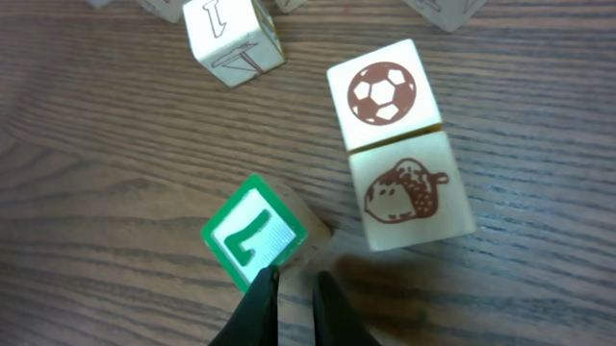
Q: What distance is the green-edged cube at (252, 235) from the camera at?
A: It's 10.2 centimeters away.
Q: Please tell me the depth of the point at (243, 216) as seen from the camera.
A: About 10.4 centimeters from the camera.
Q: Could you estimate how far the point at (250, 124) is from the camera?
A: 14.7 centimeters.
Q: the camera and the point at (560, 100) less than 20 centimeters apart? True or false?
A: true
